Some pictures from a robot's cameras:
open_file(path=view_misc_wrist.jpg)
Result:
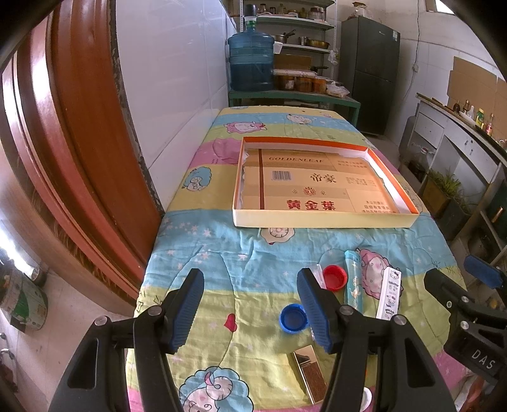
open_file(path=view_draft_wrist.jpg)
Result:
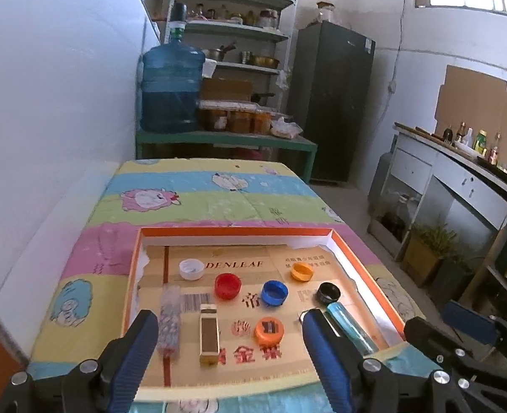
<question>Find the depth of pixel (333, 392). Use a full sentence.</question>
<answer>The depth at pixel (333, 392) is 2.7 in.</answer>
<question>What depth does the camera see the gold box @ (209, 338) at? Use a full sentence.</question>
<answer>Seen from the camera, the gold box @ (209, 338) lies at a depth of 8.3 in.</answer>
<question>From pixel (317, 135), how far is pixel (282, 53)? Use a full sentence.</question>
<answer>The direct distance between pixel (317, 135) and pixel (282, 53) works out to 31.6 in.</answer>
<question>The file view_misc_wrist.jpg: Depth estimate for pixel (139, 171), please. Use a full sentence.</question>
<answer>From the lens, pixel (139, 171) is about 8.3 in away.</answer>
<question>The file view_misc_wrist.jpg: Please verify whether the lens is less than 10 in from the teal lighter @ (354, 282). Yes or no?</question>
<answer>Yes</answer>
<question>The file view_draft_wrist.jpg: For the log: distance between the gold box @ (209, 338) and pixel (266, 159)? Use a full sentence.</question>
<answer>The distance separating the gold box @ (209, 338) and pixel (266, 159) is roughly 85.4 in.</answer>
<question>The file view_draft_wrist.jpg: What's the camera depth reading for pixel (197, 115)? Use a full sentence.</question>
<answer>Pixel (197, 115) has a depth from the camera of 42.6 in.</answer>
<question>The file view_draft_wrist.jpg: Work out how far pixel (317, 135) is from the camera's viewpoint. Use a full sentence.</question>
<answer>Pixel (317, 135) has a depth from the camera of 84.7 in.</answer>
